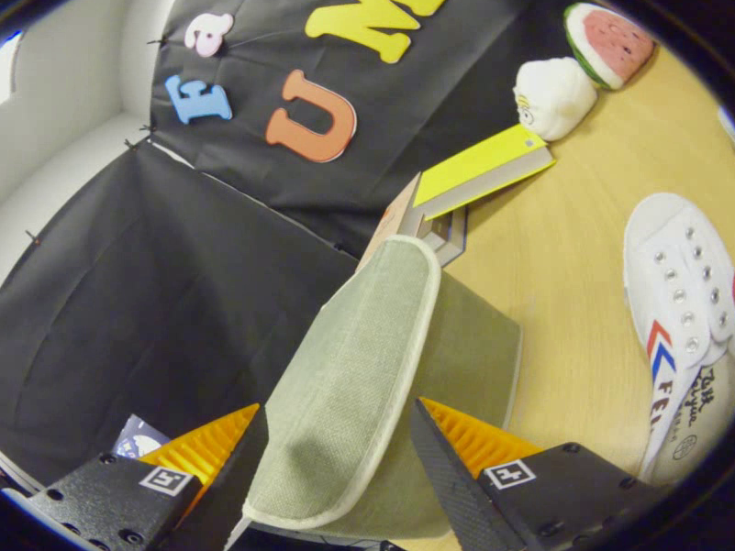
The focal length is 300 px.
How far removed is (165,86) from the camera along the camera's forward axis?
856mm

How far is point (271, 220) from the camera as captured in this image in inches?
46.12

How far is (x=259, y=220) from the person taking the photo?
3.788ft

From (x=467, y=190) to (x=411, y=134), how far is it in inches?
17.21

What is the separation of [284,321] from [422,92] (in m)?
0.968

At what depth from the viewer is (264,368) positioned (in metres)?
0.938

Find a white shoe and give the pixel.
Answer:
(683, 311)

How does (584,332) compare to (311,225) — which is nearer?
(584,332)

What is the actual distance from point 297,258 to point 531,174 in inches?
36.40

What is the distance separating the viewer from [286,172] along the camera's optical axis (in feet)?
3.543

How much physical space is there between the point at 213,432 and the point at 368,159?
961 millimetres

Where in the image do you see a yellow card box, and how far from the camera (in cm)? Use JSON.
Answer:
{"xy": [477, 170], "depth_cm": 45.6}

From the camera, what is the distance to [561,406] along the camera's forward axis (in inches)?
6.69

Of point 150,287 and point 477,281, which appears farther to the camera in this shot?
point 150,287

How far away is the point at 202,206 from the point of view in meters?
1.094

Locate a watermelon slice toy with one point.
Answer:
[610,40]

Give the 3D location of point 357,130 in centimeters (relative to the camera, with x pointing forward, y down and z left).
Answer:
(83.0, -52.6, 2.1)

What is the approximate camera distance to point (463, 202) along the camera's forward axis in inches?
18.92

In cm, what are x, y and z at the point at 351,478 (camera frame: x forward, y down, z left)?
(10.6, 10.9, 0.4)

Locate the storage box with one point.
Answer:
(468, 347)

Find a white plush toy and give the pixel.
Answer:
[550, 94]

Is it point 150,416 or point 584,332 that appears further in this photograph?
point 150,416

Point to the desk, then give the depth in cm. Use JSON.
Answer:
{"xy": [568, 292], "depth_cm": 24.3}
